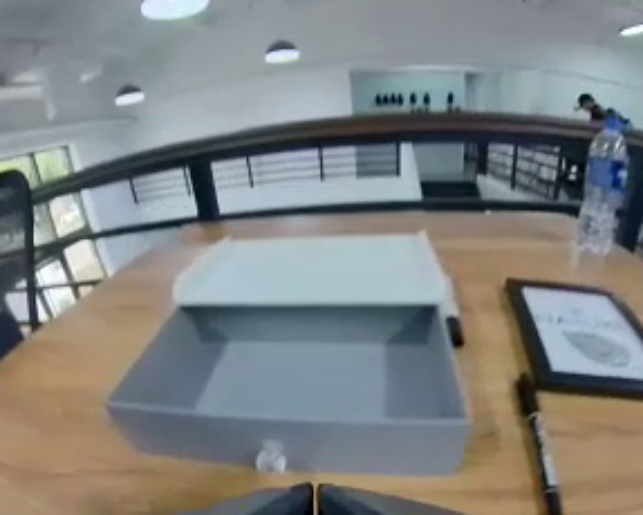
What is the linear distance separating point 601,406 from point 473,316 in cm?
16.8

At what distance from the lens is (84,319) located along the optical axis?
1.449 ft

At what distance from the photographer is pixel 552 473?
16.5 cm

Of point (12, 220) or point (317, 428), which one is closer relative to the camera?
point (317, 428)

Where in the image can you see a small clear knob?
(269, 457)

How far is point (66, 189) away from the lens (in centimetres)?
105.5

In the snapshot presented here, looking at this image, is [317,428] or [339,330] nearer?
[317,428]

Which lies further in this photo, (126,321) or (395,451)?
(126,321)

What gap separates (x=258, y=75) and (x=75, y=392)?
6178 millimetres

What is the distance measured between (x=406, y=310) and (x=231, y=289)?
164 mm

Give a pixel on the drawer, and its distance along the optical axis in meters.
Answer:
(292, 384), 0.278 meters

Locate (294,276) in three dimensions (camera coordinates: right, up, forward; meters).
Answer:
(-0.026, -0.018, 0.329)

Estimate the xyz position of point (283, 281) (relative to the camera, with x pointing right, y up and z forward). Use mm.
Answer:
(-36, -22, 323)

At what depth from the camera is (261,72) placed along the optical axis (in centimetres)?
548.5

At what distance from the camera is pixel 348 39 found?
506.2 cm

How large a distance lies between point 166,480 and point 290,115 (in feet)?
20.30

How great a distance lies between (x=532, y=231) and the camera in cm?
63.9

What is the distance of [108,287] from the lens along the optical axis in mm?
543

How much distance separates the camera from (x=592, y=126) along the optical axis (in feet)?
2.48
